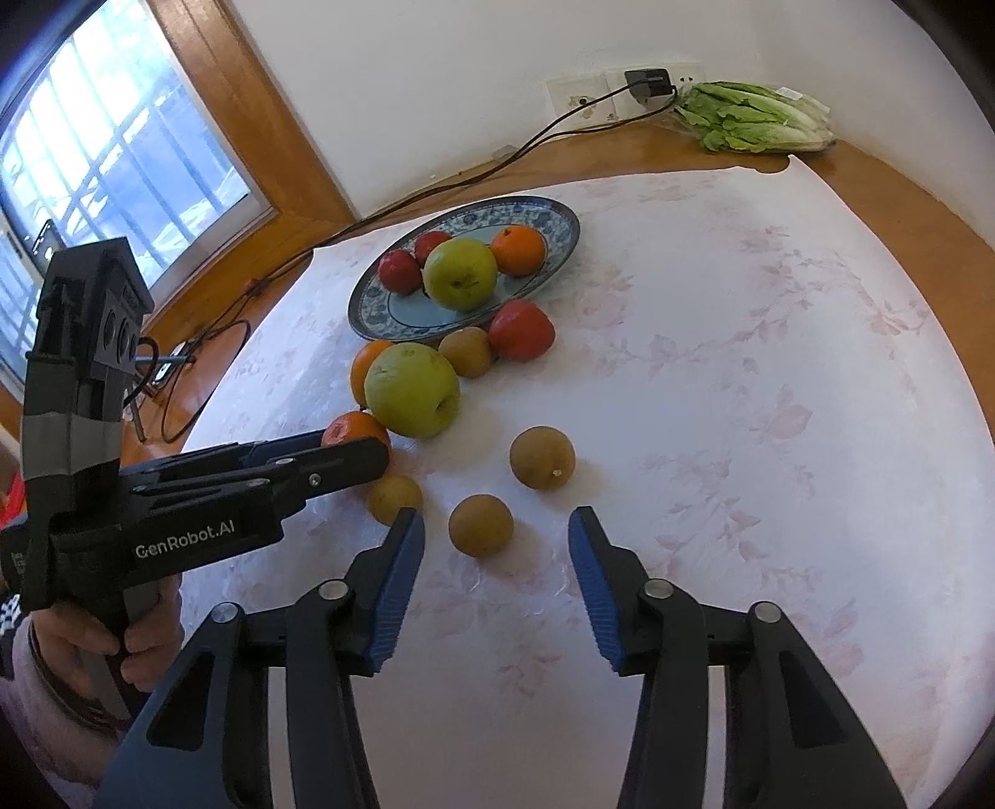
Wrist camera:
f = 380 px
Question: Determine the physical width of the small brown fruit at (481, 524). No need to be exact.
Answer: About 1 in

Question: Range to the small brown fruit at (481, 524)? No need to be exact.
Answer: About 5 in

